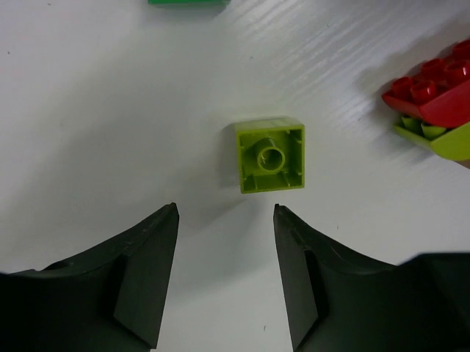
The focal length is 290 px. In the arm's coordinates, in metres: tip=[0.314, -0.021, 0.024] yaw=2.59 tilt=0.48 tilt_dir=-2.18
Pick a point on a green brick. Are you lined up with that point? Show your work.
Green brick: at (269, 143)
Spot straight below the gripper: (225, 194)
Error right in the image ≈ 0.022 m
Error up in the image ≈ 0.037 m
Image right, in the arm's axes = (cos(yaw), sin(yaw)) = (cos(2.59), sin(2.59)) = (-0.852, 0.524)
Image up, in the arm's axes = (-sin(yaw), cos(yaw)) = (-0.524, -0.852)
Move = error right × image right + error up × image up = 0.022 × (-0.852, 0.524) + 0.037 × (-0.524, -0.852) = (-0.038, -0.020) m
New position = tip + move = (0.314, -0.021) + (-0.038, -0.020) = (0.276, -0.041) m
Distance to move = √((-0.038)² + (-0.020)²) = 0.043 m
Lined up (within 0.02 m)? 0.043 ≥ 0.02, so no
